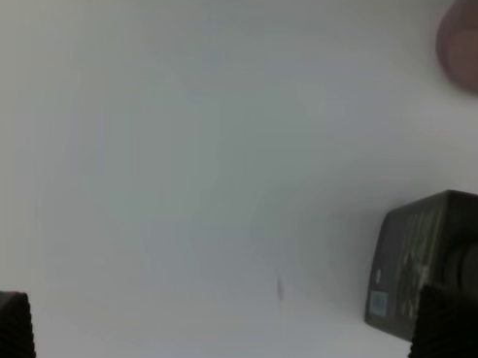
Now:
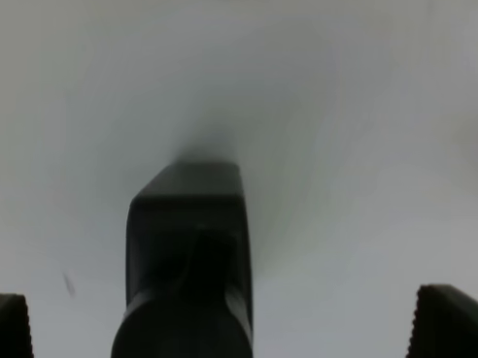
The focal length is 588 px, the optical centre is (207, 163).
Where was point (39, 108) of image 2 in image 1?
[329, 145]
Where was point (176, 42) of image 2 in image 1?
[441, 125]
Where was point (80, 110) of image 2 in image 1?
[358, 154]
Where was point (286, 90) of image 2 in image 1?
out of view
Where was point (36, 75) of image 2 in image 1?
[333, 122]
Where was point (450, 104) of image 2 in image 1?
out of view
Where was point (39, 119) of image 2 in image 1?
[326, 153]
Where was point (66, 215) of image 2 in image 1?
[328, 227]
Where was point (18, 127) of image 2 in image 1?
[310, 154]
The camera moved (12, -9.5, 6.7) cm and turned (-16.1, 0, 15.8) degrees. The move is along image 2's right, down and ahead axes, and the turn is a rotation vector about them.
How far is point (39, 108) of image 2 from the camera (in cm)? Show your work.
Same point in image 1: (329, 145)
Lens distortion: small
Without the rotation = (329, 145) rotated by (16.1, 0, -15.8) degrees = (302, -60)
Disparity in x = 302 − 39 = 263 px
Pixels from centre = 302 − 207 = 95 px
Depth = (focal length × move right − pixels from centre × move ahead) ÷ disparity = (588 × 12 − 95 × 6.7) ÷ 263 = (7056 − 636.5) ÷ 263 = 6419.5 ÷ 263 = 24.4 cm
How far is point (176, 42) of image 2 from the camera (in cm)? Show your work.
Same point in image 1: (441, 125)
Lens distortion: small
Without the rotation = (441, 125) rotated by (16.1, 0, -15.8) degrees = (414, -116)
Disparity in x = 414 − 176 = 238 px
Pixels from centre = 414 − 207 = 207 px
Depth = (focal length × move right − pixels from centre × move ahead) ÷ disparity = (588 × 12 − 207 × 6.7) ÷ 238 = (7056 − 1386.9) ÷ 238 = 5669.1 ÷ 238 = 23.8 cm
